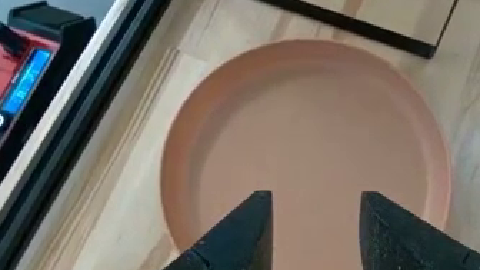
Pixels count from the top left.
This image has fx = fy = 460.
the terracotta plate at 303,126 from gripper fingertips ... 8.6 in.
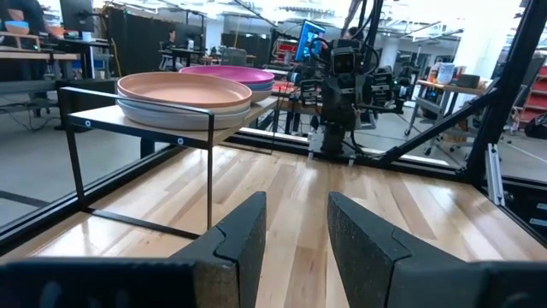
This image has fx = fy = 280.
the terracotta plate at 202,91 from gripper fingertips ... 15.4 in.
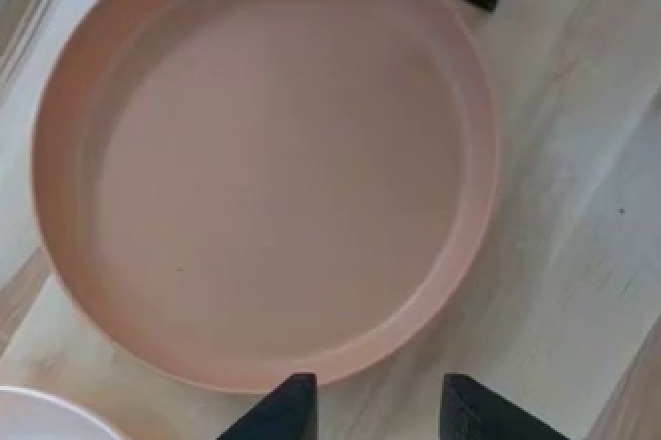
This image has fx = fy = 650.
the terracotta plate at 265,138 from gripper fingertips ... 7.3 in.
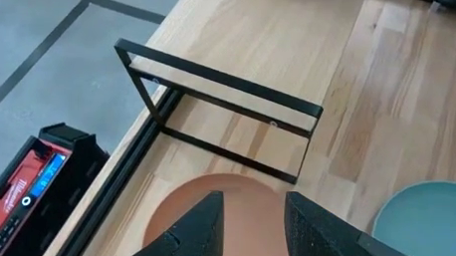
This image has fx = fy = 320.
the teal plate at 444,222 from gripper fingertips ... 14.7 in.
